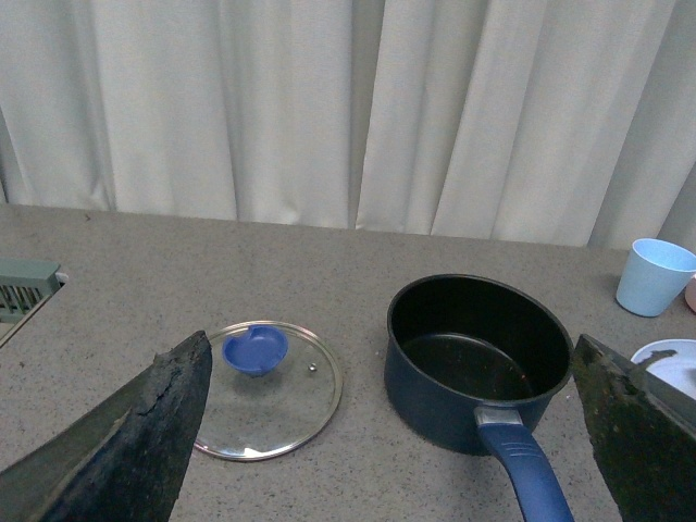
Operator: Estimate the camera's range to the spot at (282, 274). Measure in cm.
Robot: Around 60.6 cm
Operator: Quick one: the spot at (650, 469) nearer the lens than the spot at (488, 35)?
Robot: Yes
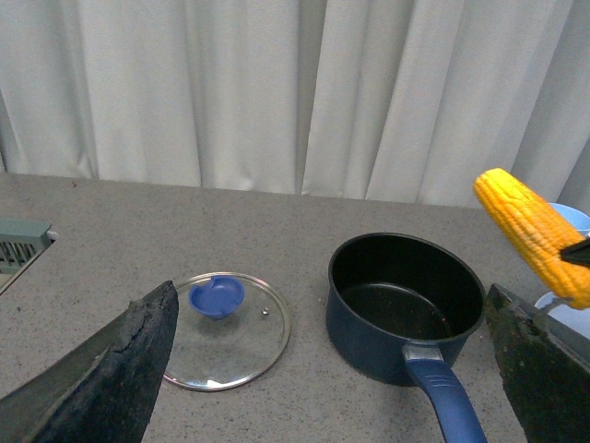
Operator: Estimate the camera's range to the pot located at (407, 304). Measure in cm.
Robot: Around 48.0 cm
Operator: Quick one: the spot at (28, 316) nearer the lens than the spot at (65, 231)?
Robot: Yes
